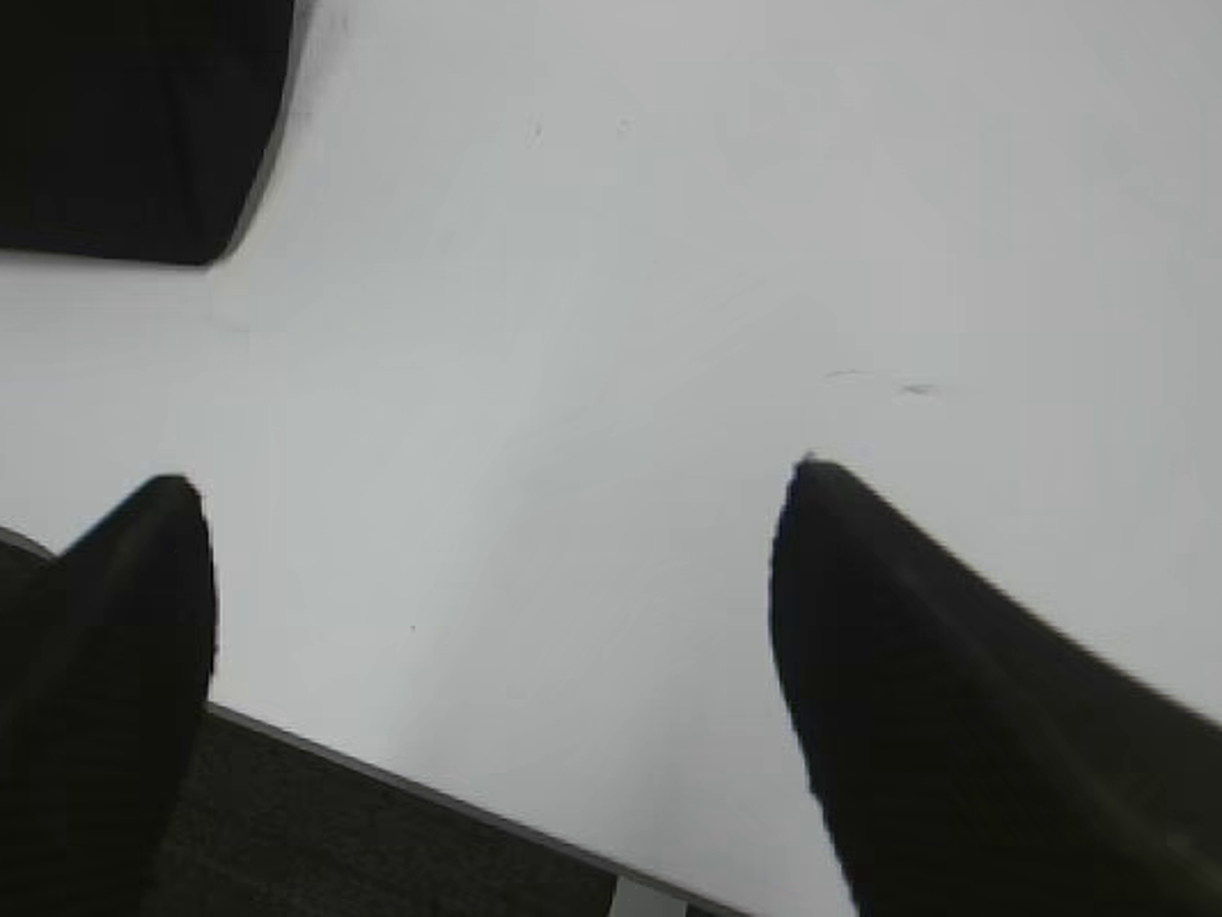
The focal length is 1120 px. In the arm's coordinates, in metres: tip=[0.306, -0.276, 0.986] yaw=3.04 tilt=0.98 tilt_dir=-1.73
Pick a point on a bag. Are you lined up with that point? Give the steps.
Bag: at (69, 74)
Where the gripper would land if it went straight down: (428, 837)
Error right in the picture ≈ -0.107 m
Error up in the picture ≈ 0.187 m
Picture right, in the arm's axes = (cos(yaw), sin(yaw)) = (cos(3.04), sin(3.04)) = (-0.995, 0.101)
Picture up, in the arm's axes = (-sin(yaw), cos(yaw)) = (-0.101, -0.995)
Move = error right × picture right + error up × picture up = -0.107 × (-0.995, 0.101) + 0.187 × (-0.101, -0.995) = (0.088, -0.197) m
Target = tip + move = (0.306, -0.276) + (0.088, -0.197) = (0.394, -0.473) m
Length of the move = √(0.088² + (-0.197)²) = 0.216 m
Lined up (within 0.02 m)? 0.216 ≥ 0.02, so no
